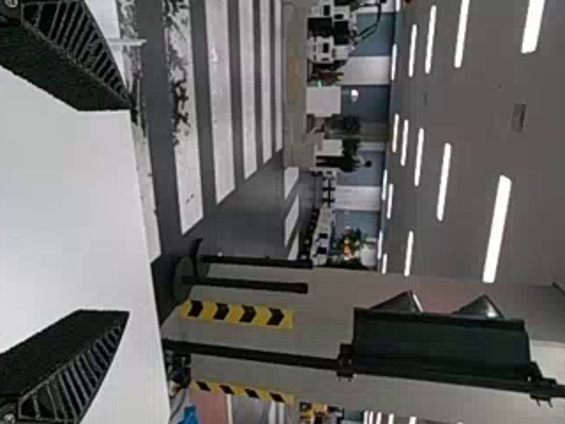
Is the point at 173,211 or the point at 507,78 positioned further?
the point at 507,78

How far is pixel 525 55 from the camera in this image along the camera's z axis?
143.42 inches

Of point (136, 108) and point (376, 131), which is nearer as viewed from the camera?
point (136, 108)

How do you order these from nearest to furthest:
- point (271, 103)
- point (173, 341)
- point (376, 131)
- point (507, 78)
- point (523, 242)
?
1. point (173, 341)
2. point (523, 242)
3. point (507, 78)
4. point (271, 103)
5. point (376, 131)

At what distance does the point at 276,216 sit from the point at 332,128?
8.843 m

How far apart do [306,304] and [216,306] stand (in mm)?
629

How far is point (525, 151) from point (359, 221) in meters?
11.586

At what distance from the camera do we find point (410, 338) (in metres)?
1.704

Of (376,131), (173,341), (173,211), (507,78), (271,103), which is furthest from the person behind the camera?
(376,131)

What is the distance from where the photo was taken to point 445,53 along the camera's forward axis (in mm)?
6584

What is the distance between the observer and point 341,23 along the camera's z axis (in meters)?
8.883

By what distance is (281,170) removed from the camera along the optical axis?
6507mm

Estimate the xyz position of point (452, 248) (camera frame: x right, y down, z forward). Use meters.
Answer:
(2.488, 0.530, 5.693)

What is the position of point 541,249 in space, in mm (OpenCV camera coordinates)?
(2123, 312, 3212)

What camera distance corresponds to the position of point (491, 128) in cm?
440.7

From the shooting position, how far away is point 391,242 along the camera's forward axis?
11.543 m

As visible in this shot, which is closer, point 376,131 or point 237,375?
point 237,375

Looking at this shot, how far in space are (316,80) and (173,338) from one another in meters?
7.711

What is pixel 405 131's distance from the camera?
414.82 inches

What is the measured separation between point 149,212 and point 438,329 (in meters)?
1.616

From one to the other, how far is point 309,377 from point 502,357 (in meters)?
1.352

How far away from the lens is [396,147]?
12017mm

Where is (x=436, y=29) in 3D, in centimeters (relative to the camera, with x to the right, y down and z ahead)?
(294.3, -349.5, 736.5)
